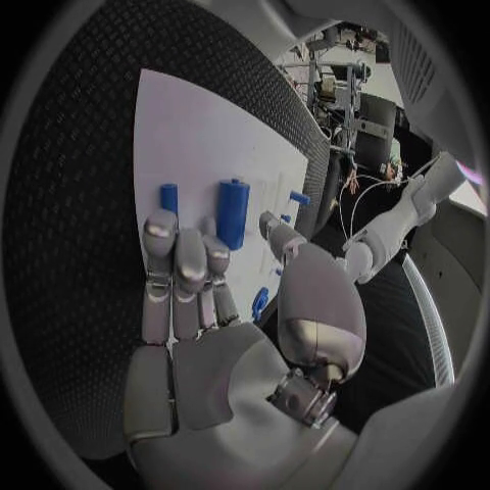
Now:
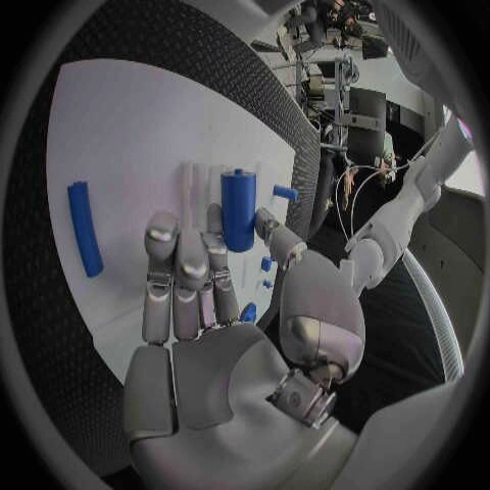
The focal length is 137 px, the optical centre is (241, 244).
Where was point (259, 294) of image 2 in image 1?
[271, 281]
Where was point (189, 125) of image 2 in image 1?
[239, 146]
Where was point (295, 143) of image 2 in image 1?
[308, 152]
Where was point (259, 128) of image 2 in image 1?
[283, 145]
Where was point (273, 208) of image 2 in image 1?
[287, 210]
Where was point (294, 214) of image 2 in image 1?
[303, 214]
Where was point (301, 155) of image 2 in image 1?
[312, 162]
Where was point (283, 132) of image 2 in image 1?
[297, 142]
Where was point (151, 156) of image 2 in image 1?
[214, 170]
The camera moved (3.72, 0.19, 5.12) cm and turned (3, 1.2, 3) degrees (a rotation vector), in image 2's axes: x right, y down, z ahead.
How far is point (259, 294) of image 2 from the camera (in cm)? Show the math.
In image 1: (271, 281)
Lens distortion: too large to triangulate
Depth ≈ 33.1 cm
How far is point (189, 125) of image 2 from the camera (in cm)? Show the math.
In image 1: (239, 146)
Lens distortion: too large to triangulate
Depth ≈ 10.2 cm
